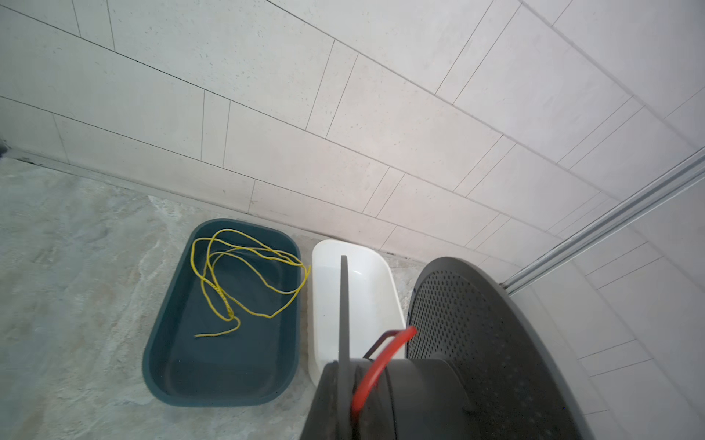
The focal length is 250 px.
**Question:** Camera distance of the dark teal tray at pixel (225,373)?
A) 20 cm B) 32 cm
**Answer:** B) 32 cm

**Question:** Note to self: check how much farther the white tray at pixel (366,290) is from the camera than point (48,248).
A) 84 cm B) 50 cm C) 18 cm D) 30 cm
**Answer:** C) 18 cm

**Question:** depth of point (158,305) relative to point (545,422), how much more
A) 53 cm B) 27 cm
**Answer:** B) 27 cm

